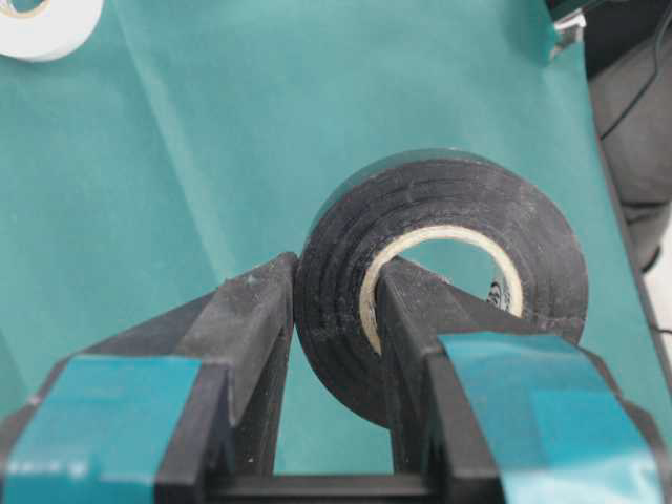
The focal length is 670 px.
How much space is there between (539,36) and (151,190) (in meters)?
0.237

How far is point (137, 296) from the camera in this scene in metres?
0.130

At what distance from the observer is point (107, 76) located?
378 millimetres

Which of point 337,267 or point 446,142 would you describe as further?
point 446,142

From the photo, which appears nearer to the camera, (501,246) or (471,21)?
(501,246)

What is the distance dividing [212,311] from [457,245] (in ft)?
1.001

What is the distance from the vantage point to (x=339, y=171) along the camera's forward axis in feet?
1.266

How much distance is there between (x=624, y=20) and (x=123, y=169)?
11.73 inches

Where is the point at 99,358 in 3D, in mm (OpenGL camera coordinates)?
(-28, -14, -83)

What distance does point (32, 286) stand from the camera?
39.1cm

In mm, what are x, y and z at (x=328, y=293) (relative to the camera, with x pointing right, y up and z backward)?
(0, -9, -134)

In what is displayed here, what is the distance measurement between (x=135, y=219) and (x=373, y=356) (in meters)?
0.280

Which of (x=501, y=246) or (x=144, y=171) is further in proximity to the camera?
(x=144, y=171)

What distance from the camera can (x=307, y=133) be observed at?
383 mm

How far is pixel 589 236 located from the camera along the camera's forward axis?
38.9 cm

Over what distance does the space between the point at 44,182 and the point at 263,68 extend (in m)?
0.142

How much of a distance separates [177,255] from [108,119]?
0.286 feet

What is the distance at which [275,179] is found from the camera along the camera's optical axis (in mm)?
386

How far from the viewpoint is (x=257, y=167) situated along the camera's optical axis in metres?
0.385

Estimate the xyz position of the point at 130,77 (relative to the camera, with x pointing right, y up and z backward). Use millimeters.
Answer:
(-111, 96, -378)

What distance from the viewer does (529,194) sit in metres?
0.127
